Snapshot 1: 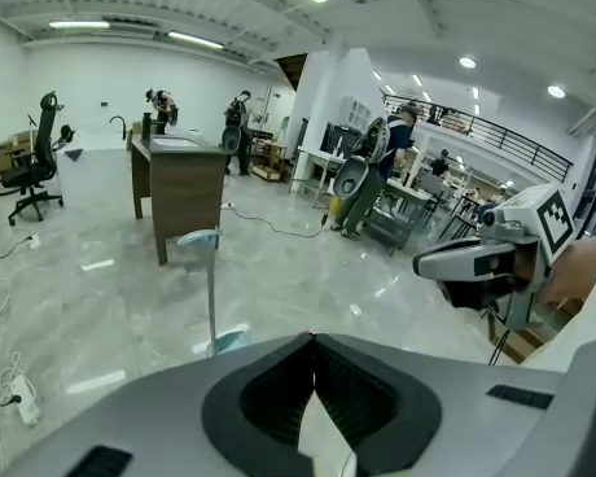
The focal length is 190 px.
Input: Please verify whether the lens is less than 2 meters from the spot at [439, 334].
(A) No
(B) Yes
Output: (B)
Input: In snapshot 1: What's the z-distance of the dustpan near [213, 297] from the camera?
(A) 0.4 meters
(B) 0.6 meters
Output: (B)
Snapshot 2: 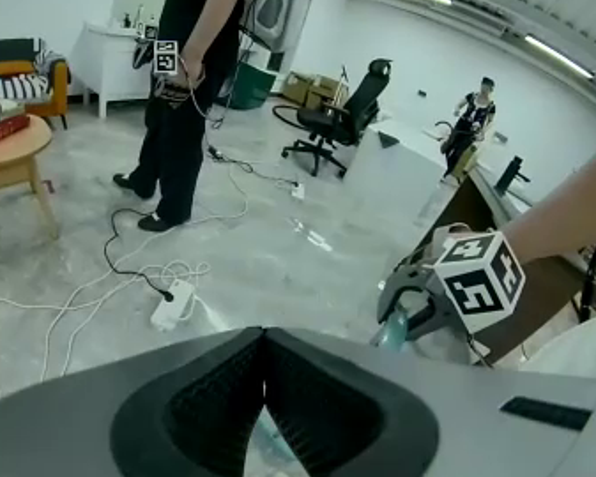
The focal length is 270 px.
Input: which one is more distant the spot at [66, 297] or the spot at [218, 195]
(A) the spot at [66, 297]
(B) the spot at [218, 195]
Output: (B)
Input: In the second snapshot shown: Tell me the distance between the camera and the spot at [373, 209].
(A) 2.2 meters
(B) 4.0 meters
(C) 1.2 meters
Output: (A)
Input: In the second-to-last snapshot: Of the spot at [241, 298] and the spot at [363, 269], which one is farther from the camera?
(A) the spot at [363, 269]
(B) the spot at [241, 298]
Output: (A)
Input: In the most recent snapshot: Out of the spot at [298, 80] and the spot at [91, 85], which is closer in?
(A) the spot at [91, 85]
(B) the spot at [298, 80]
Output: (A)
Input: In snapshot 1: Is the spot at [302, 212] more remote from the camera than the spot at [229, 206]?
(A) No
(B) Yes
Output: (B)
